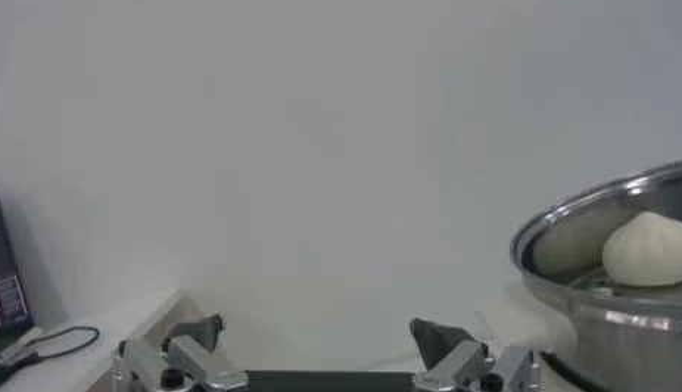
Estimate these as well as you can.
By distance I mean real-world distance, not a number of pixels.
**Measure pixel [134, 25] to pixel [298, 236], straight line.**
0.396 meters

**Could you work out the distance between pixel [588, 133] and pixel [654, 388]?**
0.461 meters

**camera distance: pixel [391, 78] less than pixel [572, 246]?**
No

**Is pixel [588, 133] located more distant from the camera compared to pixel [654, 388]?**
Yes

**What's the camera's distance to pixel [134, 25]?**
0.699 meters

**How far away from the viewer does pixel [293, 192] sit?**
0.713 meters

